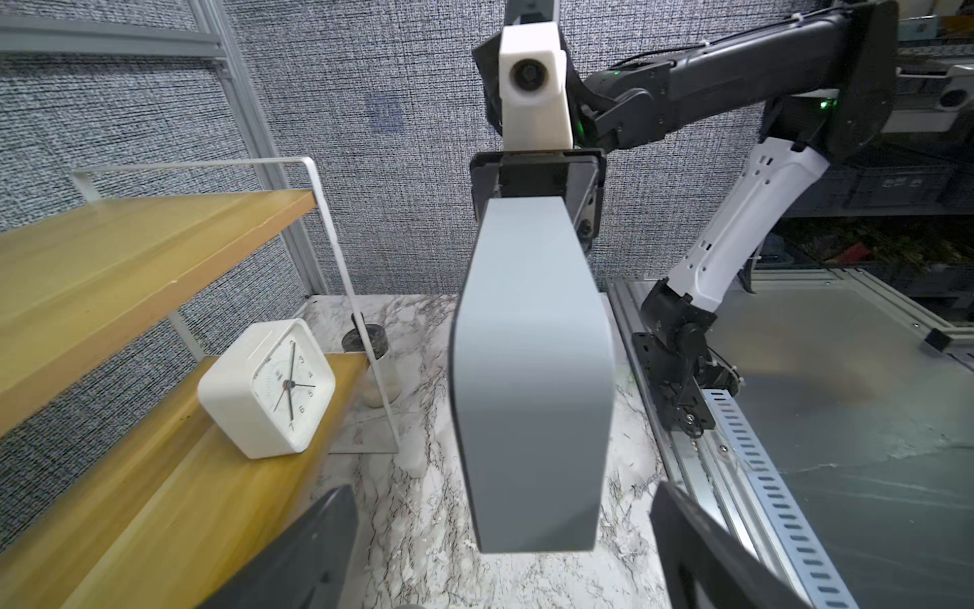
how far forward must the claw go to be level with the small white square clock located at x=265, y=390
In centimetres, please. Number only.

13.7

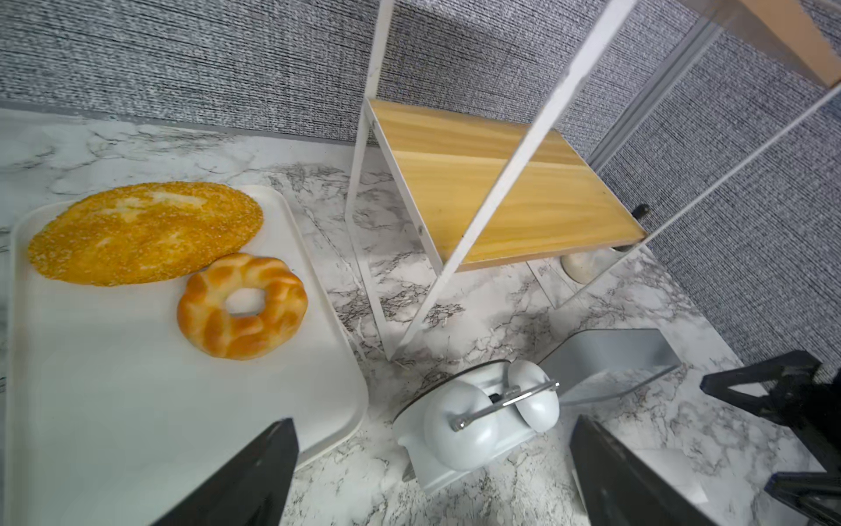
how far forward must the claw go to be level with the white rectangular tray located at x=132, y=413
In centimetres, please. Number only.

8.6

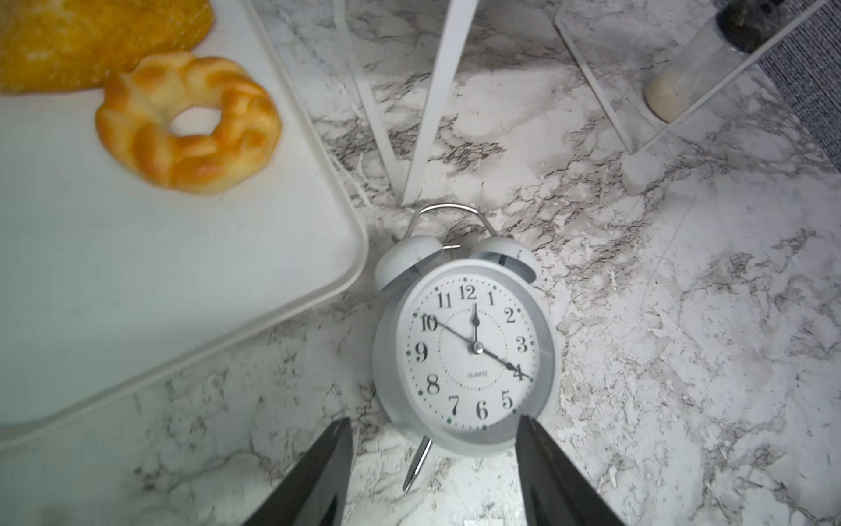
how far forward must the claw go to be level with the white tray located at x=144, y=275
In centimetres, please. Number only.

9.0

